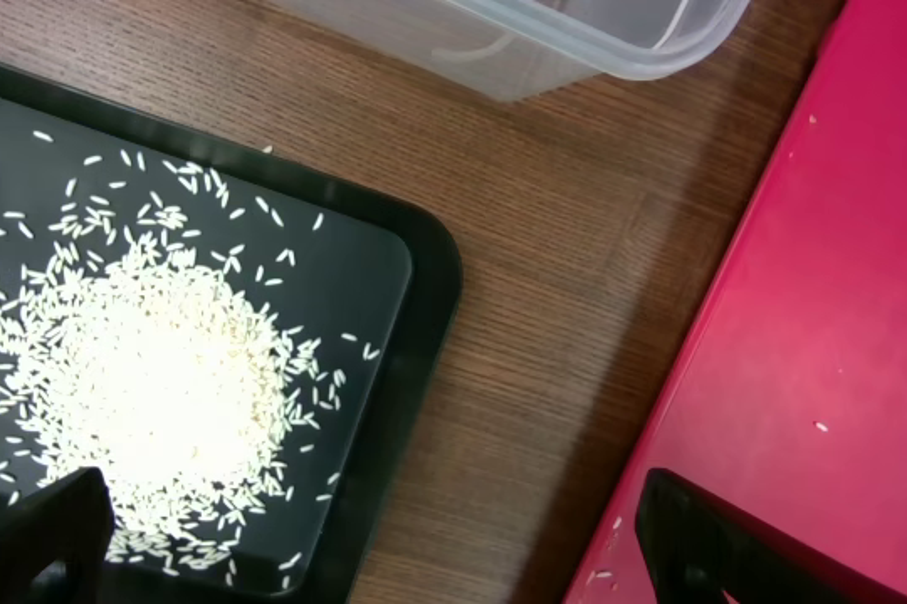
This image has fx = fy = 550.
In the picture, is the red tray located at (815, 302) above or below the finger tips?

above

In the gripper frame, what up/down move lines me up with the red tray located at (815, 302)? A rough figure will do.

3 cm down

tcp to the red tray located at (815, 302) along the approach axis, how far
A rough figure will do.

14 cm

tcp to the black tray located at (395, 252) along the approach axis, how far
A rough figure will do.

13 cm

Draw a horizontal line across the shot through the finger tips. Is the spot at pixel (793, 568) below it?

yes

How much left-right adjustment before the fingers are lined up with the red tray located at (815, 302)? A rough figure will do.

19 cm right

